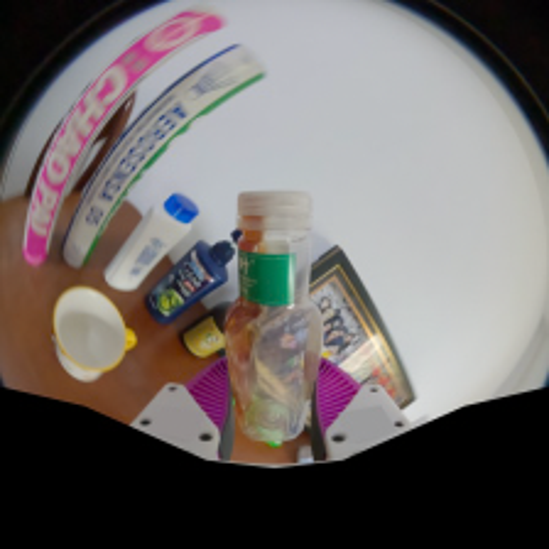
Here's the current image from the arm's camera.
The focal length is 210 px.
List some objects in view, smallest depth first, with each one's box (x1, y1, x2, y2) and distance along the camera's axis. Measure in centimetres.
- white bottle with blue cap: [105, 194, 199, 292], 25.9 cm
- dark blue bottle: [145, 240, 235, 324], 30.5 cm
- black framed picture box: [311, 245, 414, 407], 46.1 cm

